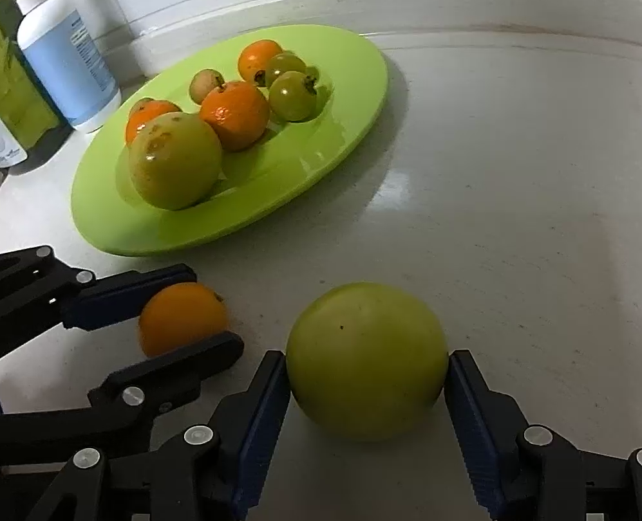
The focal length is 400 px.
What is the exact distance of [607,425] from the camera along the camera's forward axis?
0.10 metres

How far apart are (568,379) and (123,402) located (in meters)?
0.15

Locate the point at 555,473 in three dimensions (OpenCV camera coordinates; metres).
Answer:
(0.044, 0.042, 0.059)

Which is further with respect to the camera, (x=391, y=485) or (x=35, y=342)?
(x=35, y=342)

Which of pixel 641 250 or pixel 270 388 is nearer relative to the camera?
pixel 270 388

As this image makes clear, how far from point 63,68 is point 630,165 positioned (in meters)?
0.41

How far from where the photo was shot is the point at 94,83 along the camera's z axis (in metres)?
0.29

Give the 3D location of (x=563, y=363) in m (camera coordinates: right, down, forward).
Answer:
(0.086, 0.038, 0.120)

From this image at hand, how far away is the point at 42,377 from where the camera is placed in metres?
0.18

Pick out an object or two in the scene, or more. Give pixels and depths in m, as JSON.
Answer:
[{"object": "large green fruit", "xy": [366, 359], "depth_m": 0.097}, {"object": "blue pump bottle", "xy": [62, 58], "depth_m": 0.252}]

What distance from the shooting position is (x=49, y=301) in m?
0.13

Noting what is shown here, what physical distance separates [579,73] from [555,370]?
20.8 centimetres

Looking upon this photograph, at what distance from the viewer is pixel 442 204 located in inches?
6.78

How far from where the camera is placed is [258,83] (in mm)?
244

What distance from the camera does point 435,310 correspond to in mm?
146

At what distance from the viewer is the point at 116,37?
32.3 centimetres

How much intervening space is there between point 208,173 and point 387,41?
0.18 m

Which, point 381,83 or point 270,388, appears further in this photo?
point 381,83
